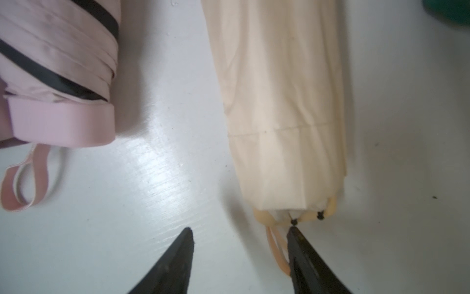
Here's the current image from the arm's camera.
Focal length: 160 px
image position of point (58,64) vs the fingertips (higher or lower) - Higher.
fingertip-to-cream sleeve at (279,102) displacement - Right by 1.8 cm, up by 7.0 cm and forward by 1.3 cm.
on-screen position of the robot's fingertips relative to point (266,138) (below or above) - Below.
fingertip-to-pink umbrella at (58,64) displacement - Left by 8.8 cm, up by 8.5 cm and forward by 2.4 cm.
